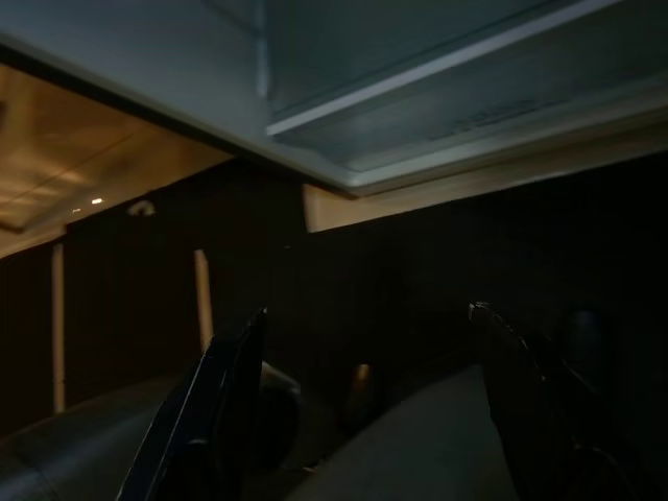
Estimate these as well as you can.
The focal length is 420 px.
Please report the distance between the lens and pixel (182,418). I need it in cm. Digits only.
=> 6.9
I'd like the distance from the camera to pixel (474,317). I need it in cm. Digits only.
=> 10.7
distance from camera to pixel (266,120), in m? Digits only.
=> 0.503
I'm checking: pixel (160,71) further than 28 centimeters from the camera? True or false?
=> true
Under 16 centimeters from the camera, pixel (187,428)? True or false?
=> true
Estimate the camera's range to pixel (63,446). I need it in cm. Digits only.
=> 25.6
